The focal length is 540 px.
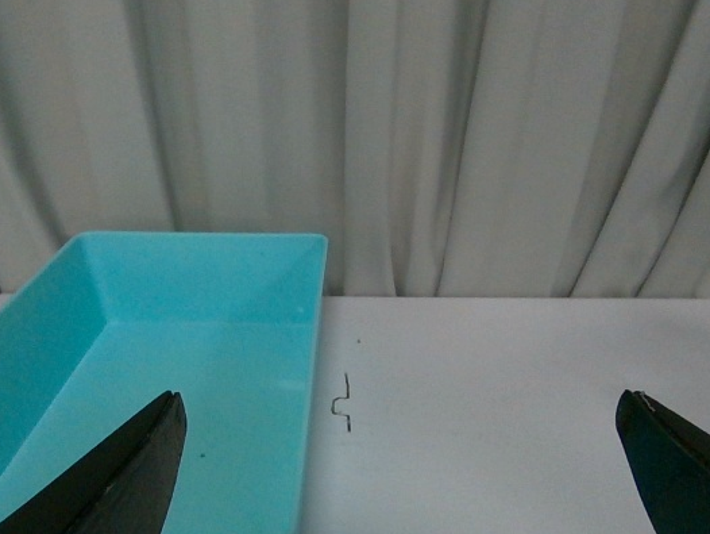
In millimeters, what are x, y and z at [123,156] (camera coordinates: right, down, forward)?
(-214, -102, 496)

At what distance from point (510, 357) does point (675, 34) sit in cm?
32.1

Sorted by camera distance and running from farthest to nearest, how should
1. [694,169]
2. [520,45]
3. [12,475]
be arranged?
[694,169], [520,45], [12,475]

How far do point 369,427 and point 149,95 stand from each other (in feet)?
1.131

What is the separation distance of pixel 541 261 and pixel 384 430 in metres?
0.269

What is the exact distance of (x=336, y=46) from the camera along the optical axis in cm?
46.9

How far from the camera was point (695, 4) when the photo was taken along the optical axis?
1.459 feet

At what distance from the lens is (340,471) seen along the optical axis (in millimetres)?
402

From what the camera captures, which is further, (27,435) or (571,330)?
(571,330)

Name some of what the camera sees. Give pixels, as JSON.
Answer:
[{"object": "teal bin", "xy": [211, 281]}]

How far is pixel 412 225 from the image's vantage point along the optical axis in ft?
1.849

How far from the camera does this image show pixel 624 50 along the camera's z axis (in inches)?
18.83

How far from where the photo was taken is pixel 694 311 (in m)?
0.602

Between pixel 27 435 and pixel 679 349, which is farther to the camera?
pixel 679 349

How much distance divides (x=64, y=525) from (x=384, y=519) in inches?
13.42

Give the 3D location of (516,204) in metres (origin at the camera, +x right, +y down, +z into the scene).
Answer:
(0.161, -0.062, 0.542)

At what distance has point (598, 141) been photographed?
1.701 ft

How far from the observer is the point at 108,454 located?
7.8 cm
